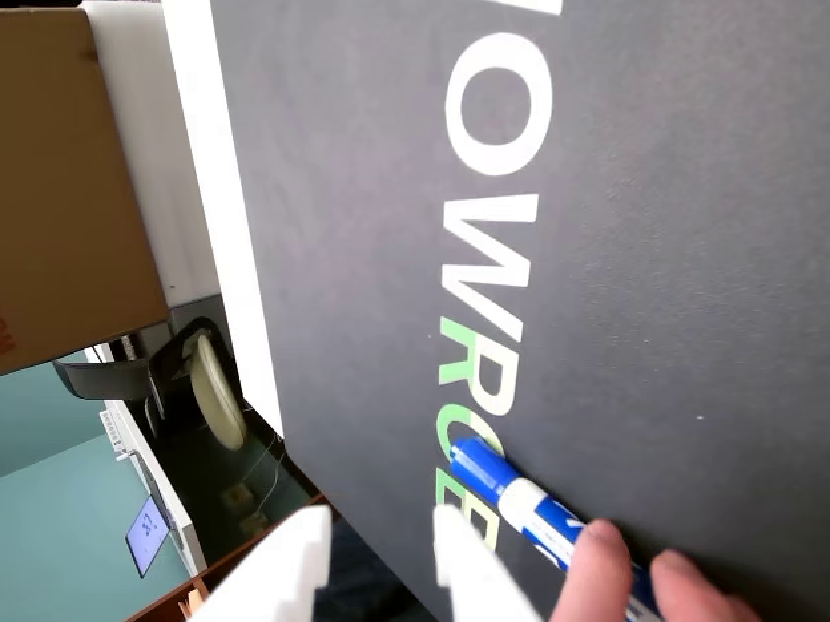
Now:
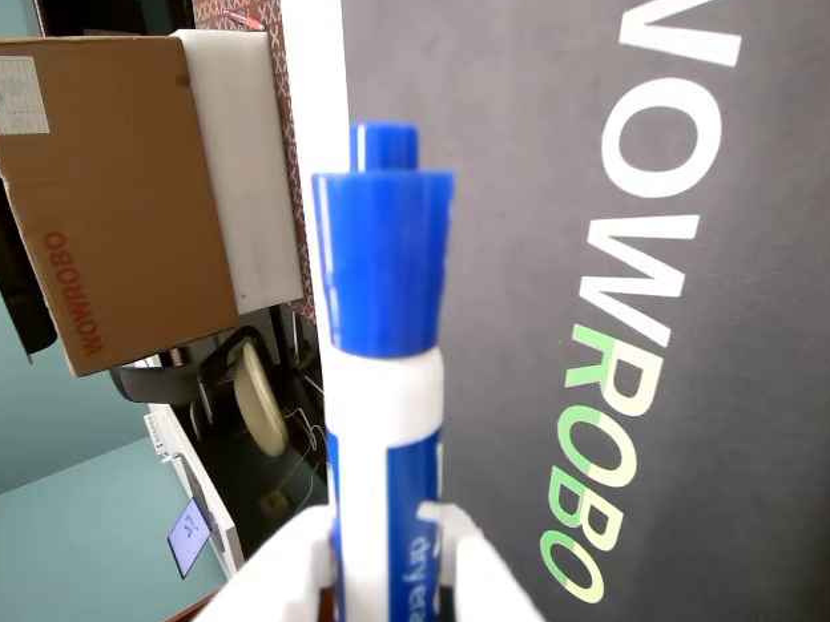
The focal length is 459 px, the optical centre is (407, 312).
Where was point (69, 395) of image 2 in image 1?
[17, 393]
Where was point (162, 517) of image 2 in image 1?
[119, 517]
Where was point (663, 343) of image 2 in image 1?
[517, 338]
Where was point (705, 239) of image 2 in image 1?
[545, 223]
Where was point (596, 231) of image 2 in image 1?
[450, 215]
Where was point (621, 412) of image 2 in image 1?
[488, 411]
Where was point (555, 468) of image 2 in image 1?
[438, 470]
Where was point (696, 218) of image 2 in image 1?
[535, 198]
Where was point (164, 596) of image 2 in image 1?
[121, 596]
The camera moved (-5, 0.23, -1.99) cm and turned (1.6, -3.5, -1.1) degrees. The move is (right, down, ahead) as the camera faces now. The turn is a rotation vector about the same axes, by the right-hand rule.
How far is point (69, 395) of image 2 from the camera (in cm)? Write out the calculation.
In image 1: (17, 393)
Lens distortion: small
Without the rotation = (17, 393) rotated by (-1.6, 3.5, 1.1) degrees = (60, 395)
Shift in x = 60 − 69 = -9 px, too small to triangulate
Estimated depth ≈ 266.8 cm
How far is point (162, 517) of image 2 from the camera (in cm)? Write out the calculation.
In image 1: (119, 517)
Lens distortion: small
Without the rotation = (119, 517) rotated by (-1.6, 3.5, 1.1) degrees = (150, 520)
Shift in x = 150 − 162 = -12 px
Pixels from centre = 150 − 407 = -257 px
Depth = (focal length × move right − pixels from centre × move ahead) / shift = (459 × (-5) − (-257) × (-1.99)) / (-12) = (-2295 − 511.43) / (-12) = -2806.43 / (-12) = 233.9 cm
